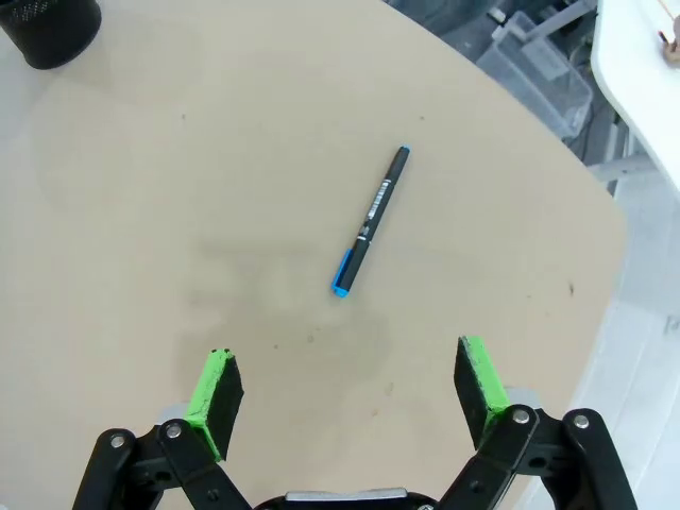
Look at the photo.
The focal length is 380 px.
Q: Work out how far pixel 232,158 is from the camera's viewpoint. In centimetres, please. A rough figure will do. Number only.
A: 27
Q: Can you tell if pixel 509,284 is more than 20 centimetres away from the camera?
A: Yes.
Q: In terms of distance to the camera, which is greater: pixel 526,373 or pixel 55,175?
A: pixel 526,373
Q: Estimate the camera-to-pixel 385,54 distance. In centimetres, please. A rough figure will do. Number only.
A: 31
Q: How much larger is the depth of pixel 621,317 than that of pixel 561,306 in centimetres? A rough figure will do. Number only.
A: 89
